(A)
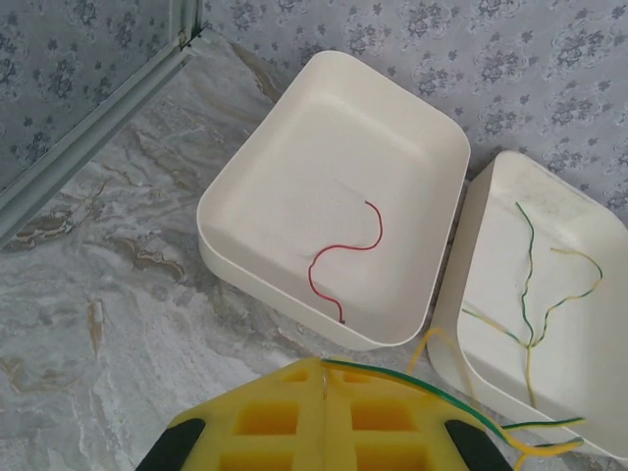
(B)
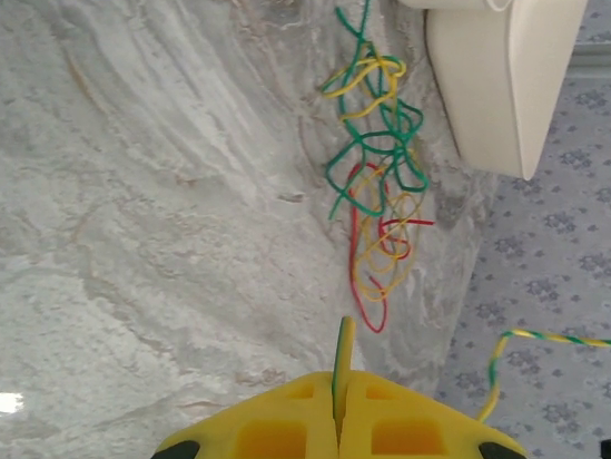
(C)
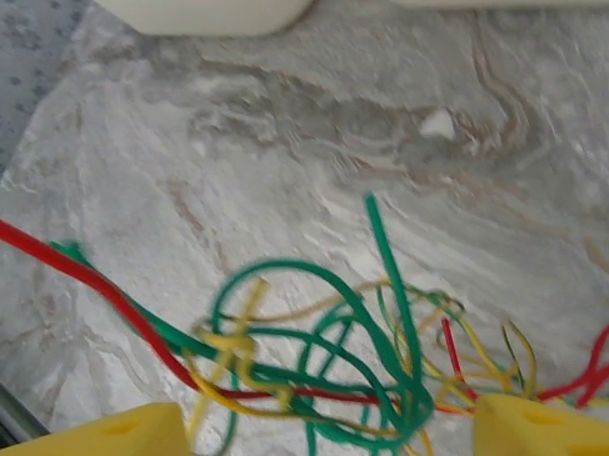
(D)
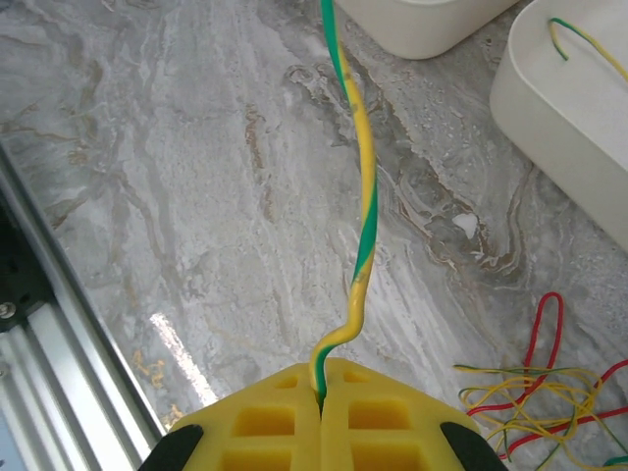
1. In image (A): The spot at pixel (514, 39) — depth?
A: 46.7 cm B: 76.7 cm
A
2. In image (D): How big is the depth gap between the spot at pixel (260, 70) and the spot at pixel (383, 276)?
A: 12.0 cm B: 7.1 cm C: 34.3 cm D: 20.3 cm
B
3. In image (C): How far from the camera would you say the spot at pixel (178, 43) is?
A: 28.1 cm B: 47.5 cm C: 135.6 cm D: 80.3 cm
B
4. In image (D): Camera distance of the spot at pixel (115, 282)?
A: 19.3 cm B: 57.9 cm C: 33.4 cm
C
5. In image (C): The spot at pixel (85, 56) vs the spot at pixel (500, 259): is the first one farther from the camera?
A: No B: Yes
B
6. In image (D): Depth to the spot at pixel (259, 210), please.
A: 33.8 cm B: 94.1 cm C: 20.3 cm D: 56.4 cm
A
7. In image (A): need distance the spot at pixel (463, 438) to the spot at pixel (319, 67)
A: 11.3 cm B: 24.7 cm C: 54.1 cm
C
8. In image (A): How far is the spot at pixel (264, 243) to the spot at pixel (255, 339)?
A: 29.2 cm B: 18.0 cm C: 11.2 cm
C
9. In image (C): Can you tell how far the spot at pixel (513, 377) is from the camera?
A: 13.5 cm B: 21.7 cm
B
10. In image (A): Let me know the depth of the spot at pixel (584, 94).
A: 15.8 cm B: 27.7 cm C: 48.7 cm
C
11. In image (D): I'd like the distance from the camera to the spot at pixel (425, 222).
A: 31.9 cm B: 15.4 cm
A
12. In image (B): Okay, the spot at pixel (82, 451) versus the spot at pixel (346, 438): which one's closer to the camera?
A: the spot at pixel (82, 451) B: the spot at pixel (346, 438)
B
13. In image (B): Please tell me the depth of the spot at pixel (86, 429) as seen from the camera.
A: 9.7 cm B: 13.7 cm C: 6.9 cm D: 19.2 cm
D
